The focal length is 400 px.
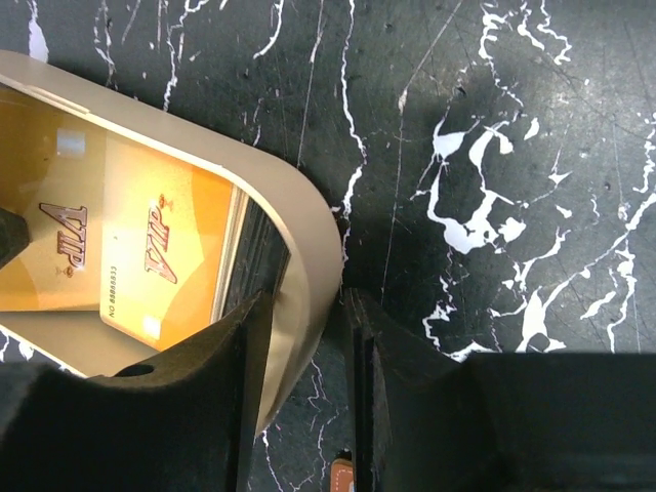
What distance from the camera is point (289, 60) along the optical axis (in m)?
0.136

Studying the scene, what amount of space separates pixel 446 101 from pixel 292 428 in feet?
0.494

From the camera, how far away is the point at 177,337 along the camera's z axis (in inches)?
6.39

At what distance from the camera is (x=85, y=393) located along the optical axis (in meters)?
0.035

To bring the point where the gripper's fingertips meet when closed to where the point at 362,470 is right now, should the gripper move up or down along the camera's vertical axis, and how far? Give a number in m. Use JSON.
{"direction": "down", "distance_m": 0.036}

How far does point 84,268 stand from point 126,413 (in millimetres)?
145

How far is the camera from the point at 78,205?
0.153 meters

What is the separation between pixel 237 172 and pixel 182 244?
2.03 inches

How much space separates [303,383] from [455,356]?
66 millimetres

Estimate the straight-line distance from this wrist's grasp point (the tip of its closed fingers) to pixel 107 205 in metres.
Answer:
0.085

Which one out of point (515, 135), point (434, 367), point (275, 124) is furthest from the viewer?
point (275, 124)

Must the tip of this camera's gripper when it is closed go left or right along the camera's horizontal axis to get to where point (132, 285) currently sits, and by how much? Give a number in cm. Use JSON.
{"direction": "left", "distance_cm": 7.1}

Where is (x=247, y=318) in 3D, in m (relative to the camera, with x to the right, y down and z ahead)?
(-0.022, 0.018, 0.107)

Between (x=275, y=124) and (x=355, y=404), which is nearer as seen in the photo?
(x=355, y=404)

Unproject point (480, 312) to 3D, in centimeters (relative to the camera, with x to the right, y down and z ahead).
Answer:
(5.2, 2.1, 13.9)

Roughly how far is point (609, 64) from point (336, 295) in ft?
0.361

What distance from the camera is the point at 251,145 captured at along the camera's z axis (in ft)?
0.489

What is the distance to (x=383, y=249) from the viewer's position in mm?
144

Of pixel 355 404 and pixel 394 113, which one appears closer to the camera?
pixel 355 404

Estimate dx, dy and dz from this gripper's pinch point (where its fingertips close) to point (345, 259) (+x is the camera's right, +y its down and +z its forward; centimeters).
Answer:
(1.4, -1.3, 0.1)

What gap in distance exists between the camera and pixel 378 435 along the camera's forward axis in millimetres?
71

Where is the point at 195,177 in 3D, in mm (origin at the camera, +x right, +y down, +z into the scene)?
(-46, -25, 139)

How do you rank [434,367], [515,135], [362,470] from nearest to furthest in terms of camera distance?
[434,367] < [362,470] < [515,135]

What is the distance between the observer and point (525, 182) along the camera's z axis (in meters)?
0.123

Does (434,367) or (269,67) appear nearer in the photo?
(434,367)

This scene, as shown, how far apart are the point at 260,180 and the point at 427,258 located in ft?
0.208

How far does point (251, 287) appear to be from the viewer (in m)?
0.148
